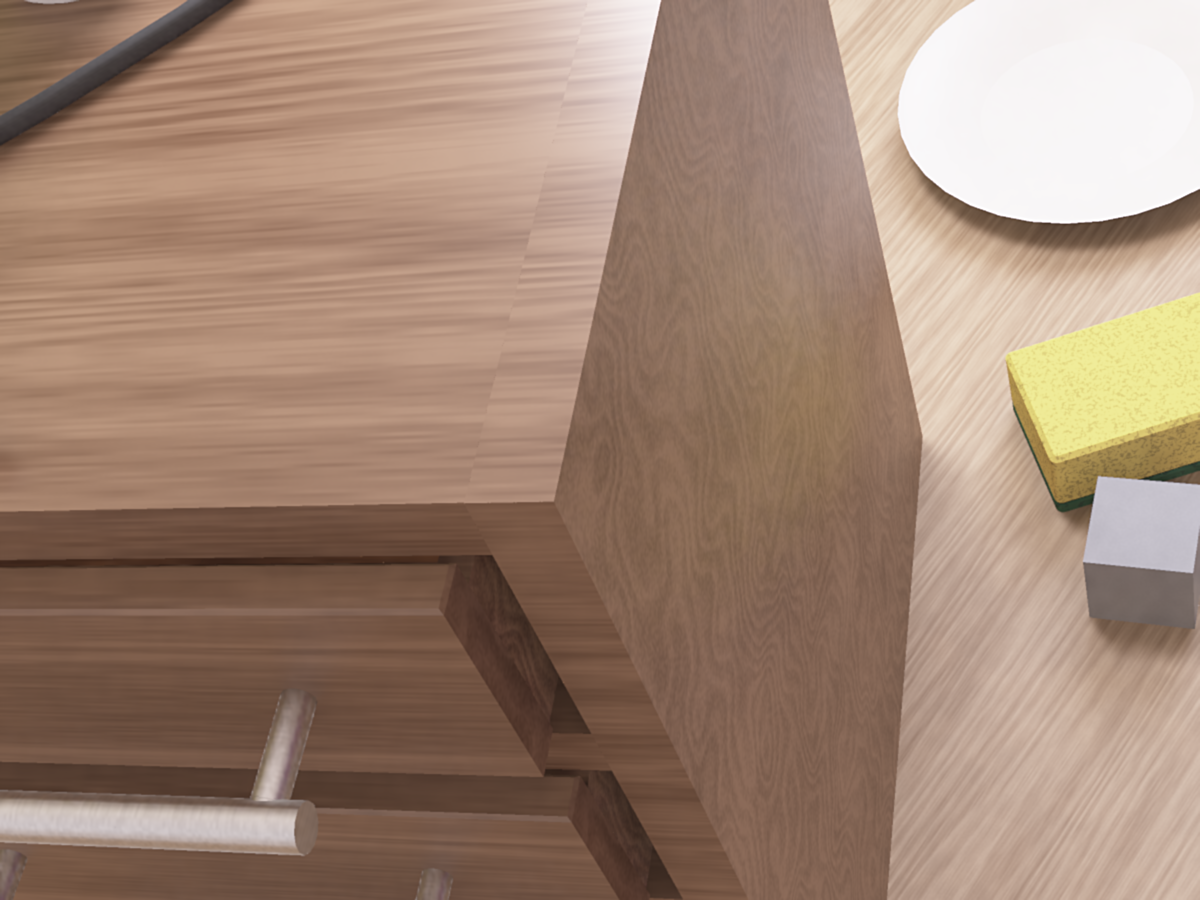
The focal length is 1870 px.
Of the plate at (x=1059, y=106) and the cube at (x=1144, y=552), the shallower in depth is the cube.
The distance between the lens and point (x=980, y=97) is 0.914 metres.
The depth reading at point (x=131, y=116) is 0.451 metres.
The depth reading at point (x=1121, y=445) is 0.736 metres.
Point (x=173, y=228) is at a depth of 0.421 metres.
